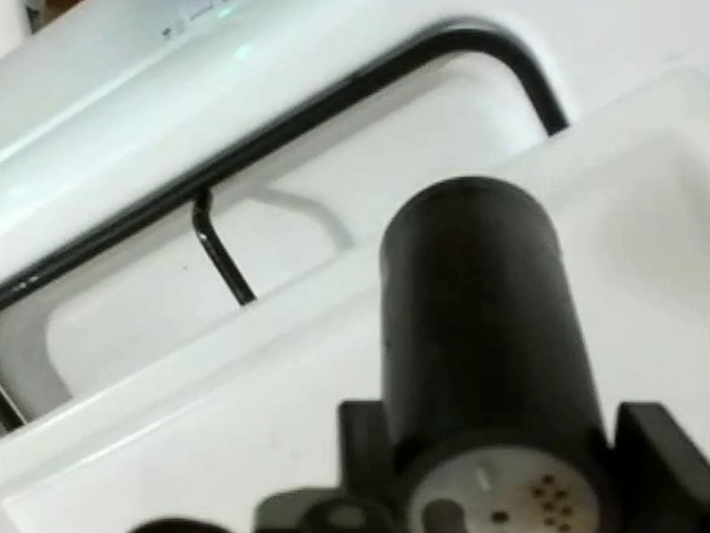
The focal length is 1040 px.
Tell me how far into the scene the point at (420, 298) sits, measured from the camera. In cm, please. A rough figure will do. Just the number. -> 19
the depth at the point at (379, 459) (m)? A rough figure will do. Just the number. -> 0.14
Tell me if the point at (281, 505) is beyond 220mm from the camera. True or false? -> false
